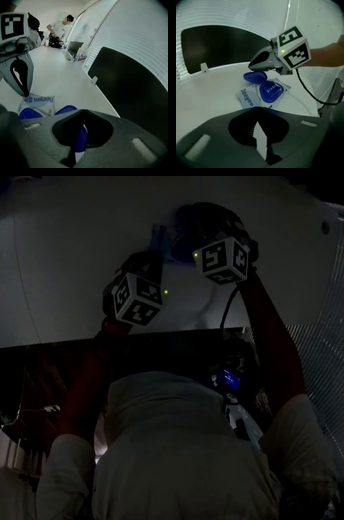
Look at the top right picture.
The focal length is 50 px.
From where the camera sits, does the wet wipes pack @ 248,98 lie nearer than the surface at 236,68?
Yep.

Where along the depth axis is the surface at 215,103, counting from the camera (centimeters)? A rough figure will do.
Roughly 11 centimeters.

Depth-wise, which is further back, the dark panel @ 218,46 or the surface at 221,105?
The dark panel @ 218,46.

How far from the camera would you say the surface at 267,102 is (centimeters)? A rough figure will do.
Roughly 14 centimeters.

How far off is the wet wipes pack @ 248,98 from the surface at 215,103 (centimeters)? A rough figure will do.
Roughly 10 centimeters.

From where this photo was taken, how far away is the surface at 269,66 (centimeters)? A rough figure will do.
Roughly 14 centimeters.

